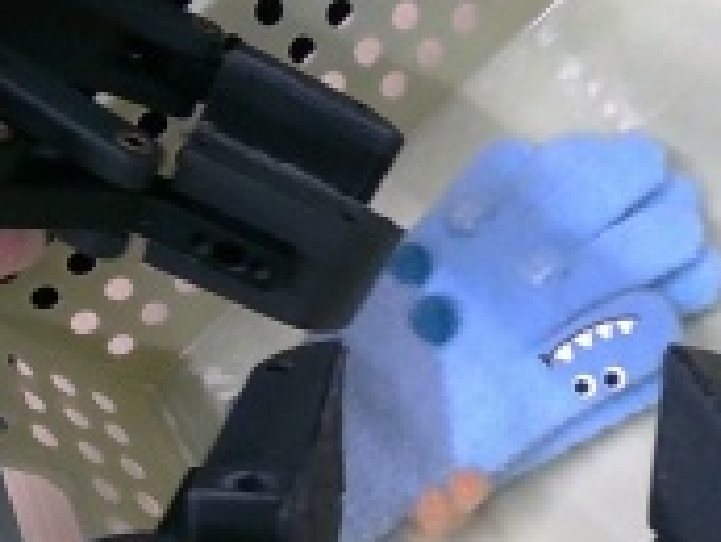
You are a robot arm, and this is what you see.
Report the depth value at the point at column 68, row 356.
a: 407 mm
b: 201 mm
c: 286 mm
c
Camera distance of the glove at pixel column 552, row 264?
a: 327 mm
b: 227 mm
c: 470 mm
b
distance from camera to the point at column 389, row 327?
a: 350 mm
b: 236 mm
c: 519 mm
d: 770 mm
b
